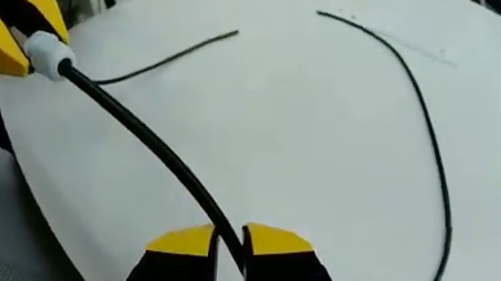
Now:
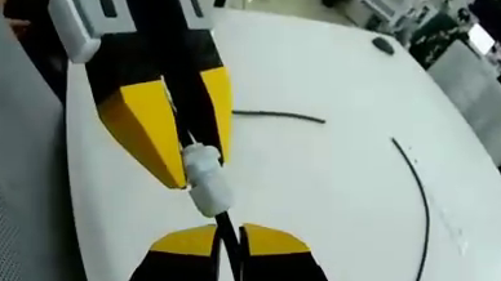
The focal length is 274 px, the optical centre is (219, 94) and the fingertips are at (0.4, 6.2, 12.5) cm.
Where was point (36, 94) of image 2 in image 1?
out of view
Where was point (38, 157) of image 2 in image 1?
[8, 204]
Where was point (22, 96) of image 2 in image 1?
out of view
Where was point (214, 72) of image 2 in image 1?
out of view
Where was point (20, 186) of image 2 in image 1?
[3, 238]
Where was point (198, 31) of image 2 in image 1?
out of view
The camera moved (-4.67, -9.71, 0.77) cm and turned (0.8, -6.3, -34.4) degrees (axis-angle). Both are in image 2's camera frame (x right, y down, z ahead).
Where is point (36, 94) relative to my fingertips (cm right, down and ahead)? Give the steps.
Same point in image 1: out of view, so can't triangulate
Depth ≈ 26.7 cm
Right of the camera ≈ -21.3 cm
Down from the camera ≈ 0.1 cm
Offset = (right, down, depth) − fingertips = (-21.3, 0.1, 26.7) − (0.4, 6.2, 12.5) = (-21.7, -6.1, 14.2) cm
Between the fingers? no
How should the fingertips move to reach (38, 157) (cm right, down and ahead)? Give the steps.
Same point in image 1: (8, 204)
Lens distortion: too large to triangulate
Depth ≈ 24.3 cm
Right of the camera ≈ -19.6 cm
Down from the camera ≈ 6.9 cm
Offset = (right, down, depth) − fingertips = (-19.6, 6.9, 24.3) − (0.4, 6.2, 12.5) = (-20.0, 0.7, 11.8) cm
Between the fingers? no
